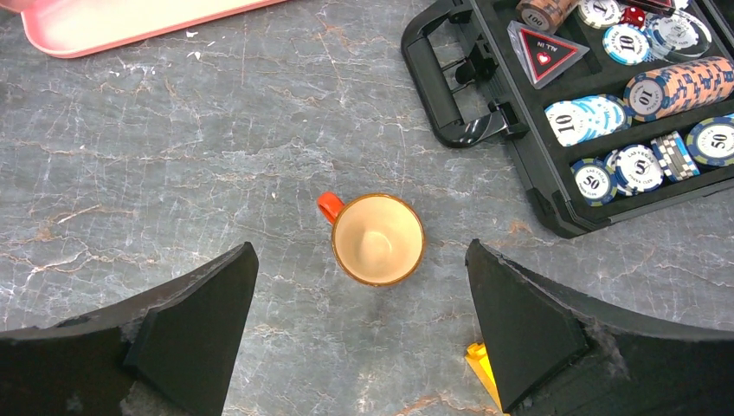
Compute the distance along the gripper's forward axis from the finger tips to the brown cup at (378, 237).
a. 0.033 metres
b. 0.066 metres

b

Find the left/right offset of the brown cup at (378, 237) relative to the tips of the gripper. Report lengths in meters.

0.011 metres to the right

